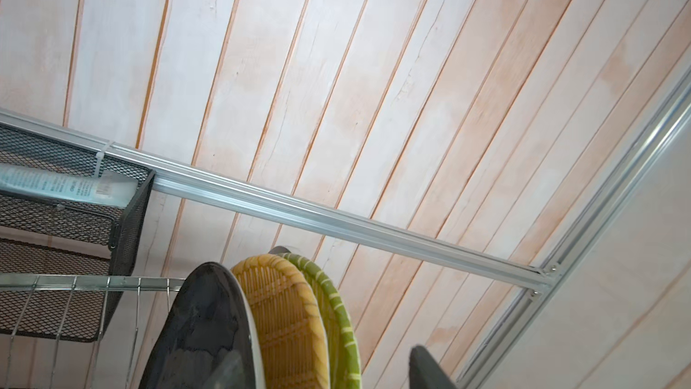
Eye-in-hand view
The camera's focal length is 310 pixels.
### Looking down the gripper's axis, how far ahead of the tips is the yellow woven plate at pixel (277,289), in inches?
about 4 in

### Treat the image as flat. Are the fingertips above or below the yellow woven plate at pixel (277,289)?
below

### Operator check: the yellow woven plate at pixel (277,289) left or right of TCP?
left

